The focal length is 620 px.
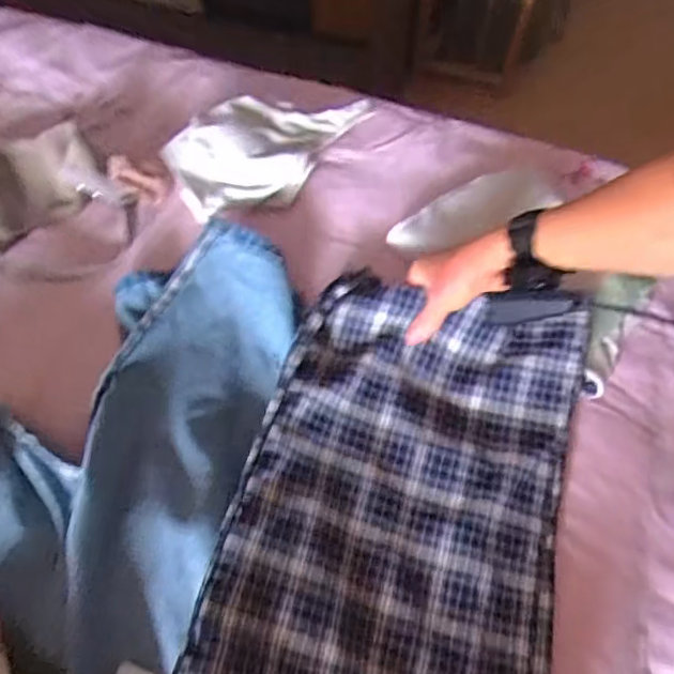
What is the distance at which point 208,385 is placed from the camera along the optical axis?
0.601 m

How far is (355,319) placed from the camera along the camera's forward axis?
0.597m

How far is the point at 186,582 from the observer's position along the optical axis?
1.590 feet

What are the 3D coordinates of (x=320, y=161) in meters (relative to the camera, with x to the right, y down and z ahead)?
(-0.020, -0.211, 0.739)

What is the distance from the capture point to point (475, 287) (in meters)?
0.536

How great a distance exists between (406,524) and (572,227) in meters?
0.281

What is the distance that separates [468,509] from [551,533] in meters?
0.084

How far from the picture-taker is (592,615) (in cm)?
53.6

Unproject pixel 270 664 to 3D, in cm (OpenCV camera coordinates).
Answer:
(-4.8, 23.7, 44.6)

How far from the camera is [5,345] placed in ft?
2.135

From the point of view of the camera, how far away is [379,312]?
1.947 feet

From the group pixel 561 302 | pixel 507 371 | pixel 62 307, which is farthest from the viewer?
pixel 62 307

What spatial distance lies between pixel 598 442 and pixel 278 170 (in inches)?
17.51

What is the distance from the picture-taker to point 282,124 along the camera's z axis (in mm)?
731

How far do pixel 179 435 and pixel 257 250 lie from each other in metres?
0.208

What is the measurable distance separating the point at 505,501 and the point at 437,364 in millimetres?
142

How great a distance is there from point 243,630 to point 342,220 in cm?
44.1

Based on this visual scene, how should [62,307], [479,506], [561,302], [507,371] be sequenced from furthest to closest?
[62,307] → [507,371] → [479,506] → [561,302]

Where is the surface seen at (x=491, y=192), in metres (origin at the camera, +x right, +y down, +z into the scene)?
(0.171, -0.161, 0.685)

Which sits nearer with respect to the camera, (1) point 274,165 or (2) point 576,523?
(2) point 576,523

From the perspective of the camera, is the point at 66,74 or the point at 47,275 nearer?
the point at 47,275

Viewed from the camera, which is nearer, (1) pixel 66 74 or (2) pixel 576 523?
(2) pixel 576 523

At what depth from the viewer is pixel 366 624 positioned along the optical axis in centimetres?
48.6
